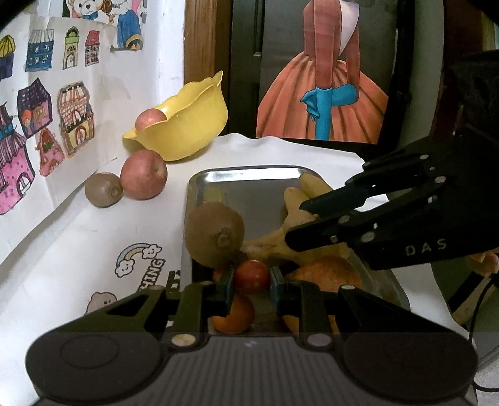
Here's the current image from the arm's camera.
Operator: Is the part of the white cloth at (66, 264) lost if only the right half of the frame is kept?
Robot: Yes.
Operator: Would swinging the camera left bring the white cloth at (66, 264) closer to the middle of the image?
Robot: Yes.
